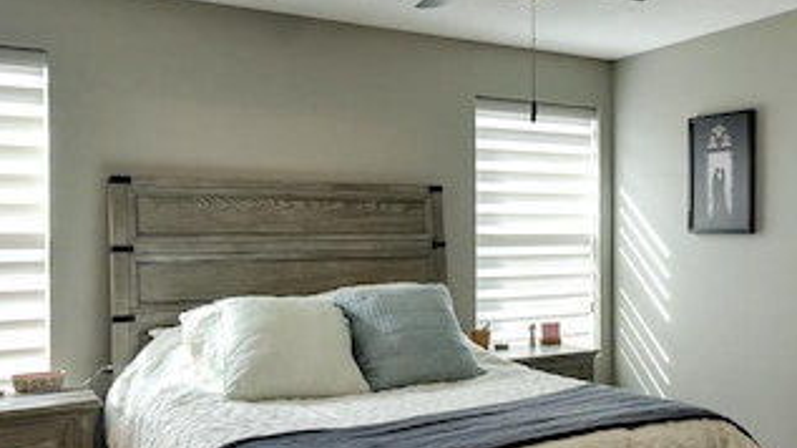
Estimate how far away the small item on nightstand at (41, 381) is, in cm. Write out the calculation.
Edges: (11, 384), (65, 379)
Physical span ≈ 21.6 cm
Span in the image = √((65 - 11)² + (384 - 379)²) = 54 px
Focal length ≈ 830 px
Distance from the camera = focal length · physical span / span in the image = 830 · 21.6 / 54 = 332.0 cm
